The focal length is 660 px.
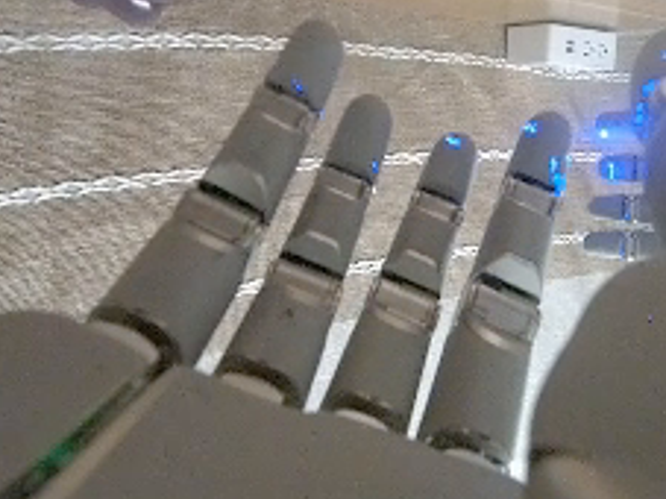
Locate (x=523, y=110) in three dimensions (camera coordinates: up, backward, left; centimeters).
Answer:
(16.9, -83.6, -25.4)

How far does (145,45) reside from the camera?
1.916ft

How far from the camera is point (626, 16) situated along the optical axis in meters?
0.699

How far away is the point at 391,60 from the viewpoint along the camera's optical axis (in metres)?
0.716

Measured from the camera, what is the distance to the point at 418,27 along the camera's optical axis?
729mm

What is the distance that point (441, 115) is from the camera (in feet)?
2.502

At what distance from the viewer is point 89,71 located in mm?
567

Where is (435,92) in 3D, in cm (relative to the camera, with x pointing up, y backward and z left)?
(16.9, -75.5, -12.4)

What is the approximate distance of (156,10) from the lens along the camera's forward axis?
0.794 ft

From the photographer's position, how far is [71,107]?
56.3cm

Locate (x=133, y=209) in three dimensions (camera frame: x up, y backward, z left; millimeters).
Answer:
(32, -596, 168)

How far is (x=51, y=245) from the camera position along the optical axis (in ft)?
1.867
